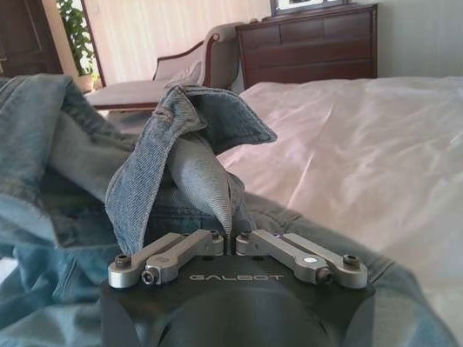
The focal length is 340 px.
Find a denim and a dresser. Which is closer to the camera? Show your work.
Denim: pixel (2, 192), depth ≈ 23.9 cm
Dresser: pixel (321, 44), depth ≈ 287.9 cm
Comparison: 23.9 < 287.9
Closer: denim
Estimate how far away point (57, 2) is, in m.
5.072
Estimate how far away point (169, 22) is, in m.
3.960
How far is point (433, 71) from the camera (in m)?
3.064
